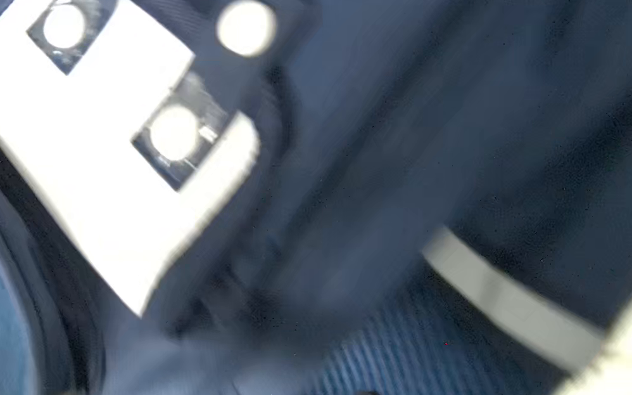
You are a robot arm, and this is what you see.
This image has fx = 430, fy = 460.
point-to-point distance the spot at (292, 4)–the spot at (14, 223) (centimeters) = 11
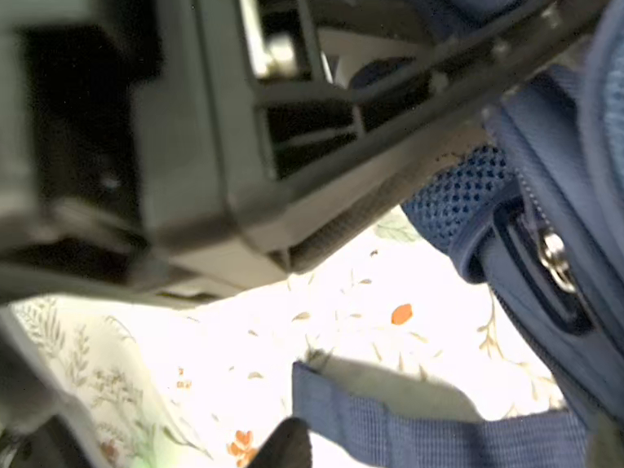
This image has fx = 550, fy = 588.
point-to-point distance the spot at (356, 128)–the spot at (291, 366) (centimeters) = 19
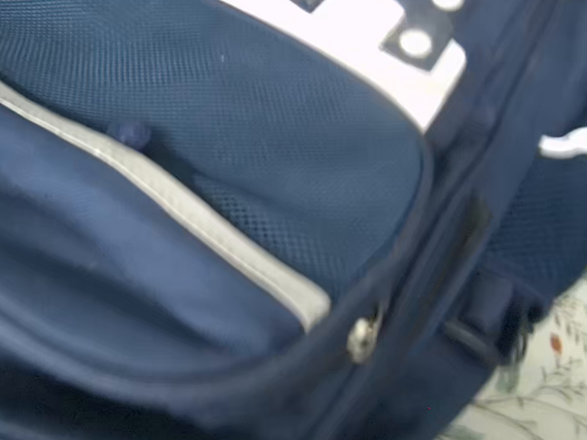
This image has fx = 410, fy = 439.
point-to-point distance the spot at (190, 29)–the spot at (450, 2) (centimeters) = 11
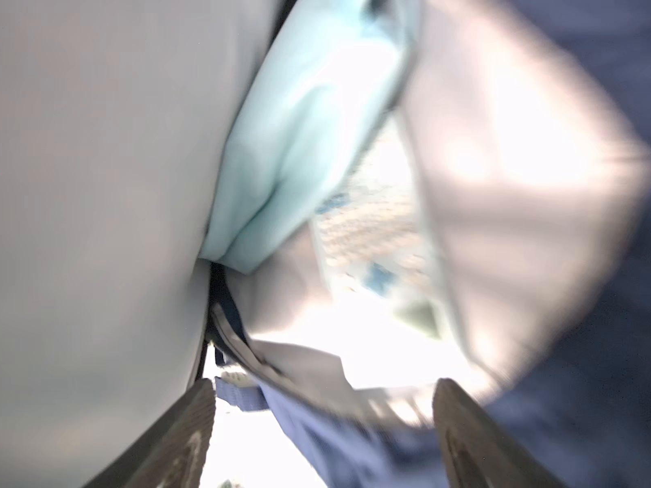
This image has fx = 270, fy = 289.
point-to-point distance the spot at (204, 398)–the spot at (151, 414) (centimeters) = 15
